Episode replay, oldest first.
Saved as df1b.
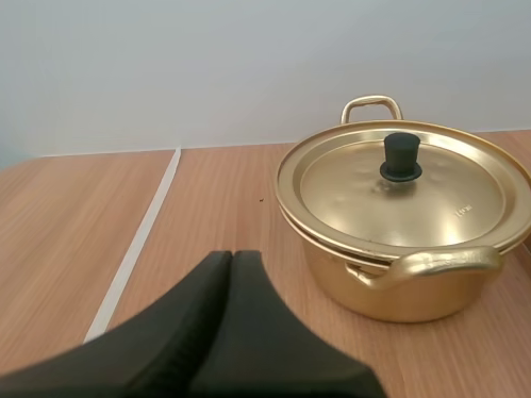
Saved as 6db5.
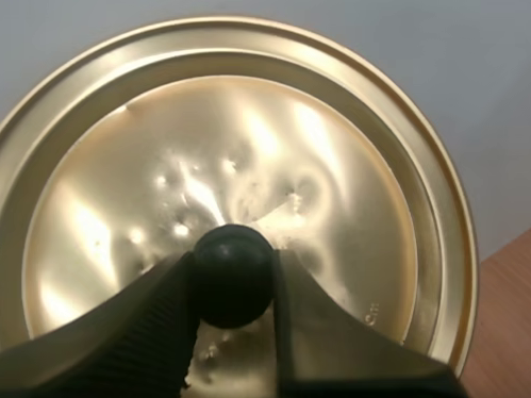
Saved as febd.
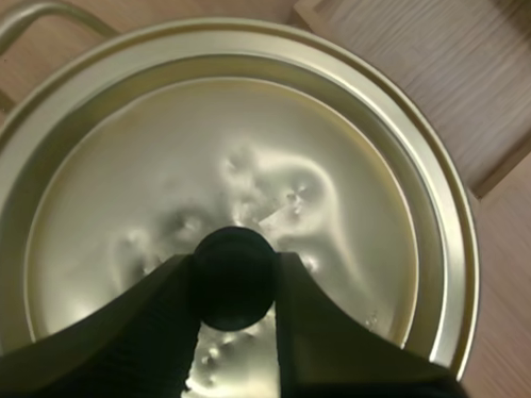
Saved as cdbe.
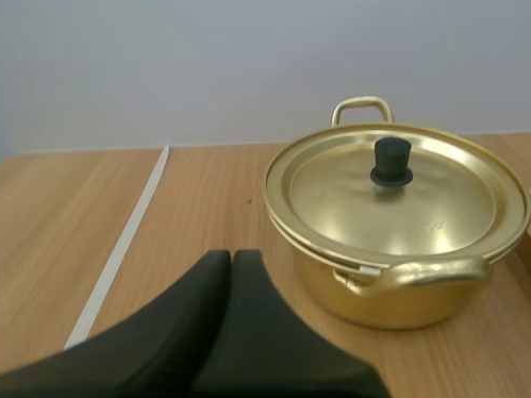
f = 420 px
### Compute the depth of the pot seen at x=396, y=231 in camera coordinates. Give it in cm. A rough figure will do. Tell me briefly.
It's roughly 23 cm from the lens.

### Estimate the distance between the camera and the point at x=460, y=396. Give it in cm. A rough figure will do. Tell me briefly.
Looks like 23 cm.

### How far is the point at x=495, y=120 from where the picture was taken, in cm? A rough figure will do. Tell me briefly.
Around 46 cm.

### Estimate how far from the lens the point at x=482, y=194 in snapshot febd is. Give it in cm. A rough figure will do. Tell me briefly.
Approximately 24 cm.

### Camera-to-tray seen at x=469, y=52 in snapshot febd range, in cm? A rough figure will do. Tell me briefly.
I'd say 24 cm.

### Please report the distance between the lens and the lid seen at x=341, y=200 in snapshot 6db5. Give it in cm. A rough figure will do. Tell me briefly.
15 cm, roughly.

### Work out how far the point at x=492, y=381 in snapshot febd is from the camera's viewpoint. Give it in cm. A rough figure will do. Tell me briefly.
It's 26 cm away.

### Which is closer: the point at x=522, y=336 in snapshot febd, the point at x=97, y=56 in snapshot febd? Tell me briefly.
The point at x=97, y=56 in snapshot febd, I think.

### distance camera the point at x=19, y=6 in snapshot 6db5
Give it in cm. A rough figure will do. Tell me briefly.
Estimated at 15 cm.

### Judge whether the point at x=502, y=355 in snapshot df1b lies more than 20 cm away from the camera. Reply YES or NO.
YES

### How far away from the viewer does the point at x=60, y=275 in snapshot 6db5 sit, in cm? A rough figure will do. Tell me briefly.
The point at x=60, y=275 in snapshot 6db5 sits about 14 cm away.

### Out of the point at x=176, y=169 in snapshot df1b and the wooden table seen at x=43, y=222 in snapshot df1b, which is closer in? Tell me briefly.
The wooden table seen at x=43, y=222 in snapshot df1b.

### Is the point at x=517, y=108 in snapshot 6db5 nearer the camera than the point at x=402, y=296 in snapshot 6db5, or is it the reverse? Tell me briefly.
The nearer one is the point at x=402, y=296 in snapshot 6db5.

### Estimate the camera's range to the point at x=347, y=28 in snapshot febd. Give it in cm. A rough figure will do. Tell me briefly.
24 cm from the camera.

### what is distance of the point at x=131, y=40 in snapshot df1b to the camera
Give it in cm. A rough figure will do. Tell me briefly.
I'd say 43 cm.

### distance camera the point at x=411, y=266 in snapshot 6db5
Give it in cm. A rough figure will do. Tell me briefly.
Looks like 15 cm.

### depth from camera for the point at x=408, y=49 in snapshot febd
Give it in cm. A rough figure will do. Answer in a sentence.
The camera is 24 cm from the point at x=408, y=49 in snapshot febd.

